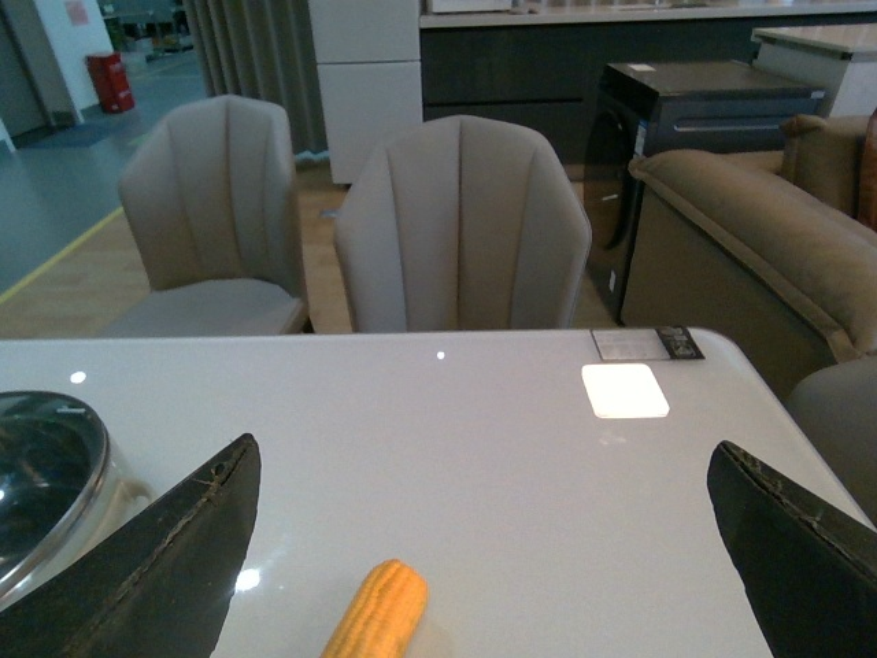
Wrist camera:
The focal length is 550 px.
### Give the sideways, vertical and forward/back distances from the fingertips to the bare yellow-orange corn cob. [m] Number only. Use signs: + is right and up and forward.
[-0.050, -0.281, 0.140]

